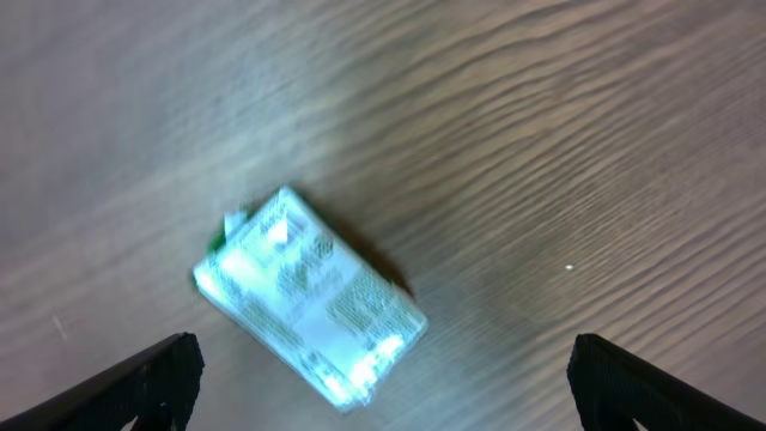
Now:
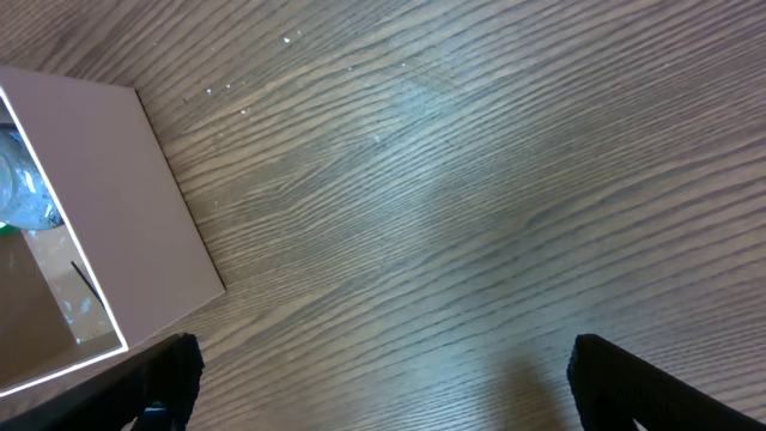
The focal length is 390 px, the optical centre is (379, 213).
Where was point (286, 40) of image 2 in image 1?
out of view
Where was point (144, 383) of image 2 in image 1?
on the gripper
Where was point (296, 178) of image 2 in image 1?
out of view
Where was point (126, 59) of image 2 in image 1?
out of view
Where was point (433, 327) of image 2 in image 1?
out of view
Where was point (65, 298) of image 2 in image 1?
out of view
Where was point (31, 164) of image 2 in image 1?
out of view
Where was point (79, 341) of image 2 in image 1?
out of view
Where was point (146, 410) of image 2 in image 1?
on the gripper
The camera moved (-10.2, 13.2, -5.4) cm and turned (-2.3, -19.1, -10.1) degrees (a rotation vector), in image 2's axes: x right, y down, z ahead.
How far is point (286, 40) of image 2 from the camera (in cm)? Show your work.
In image 1: out of view, so can't triangulate
Depth by eye ≈ 28.5 cm
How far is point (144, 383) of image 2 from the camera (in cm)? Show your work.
In image 1: it moves with the camera, so can't triangulate
Depth by eye ≈ 7.5 cm
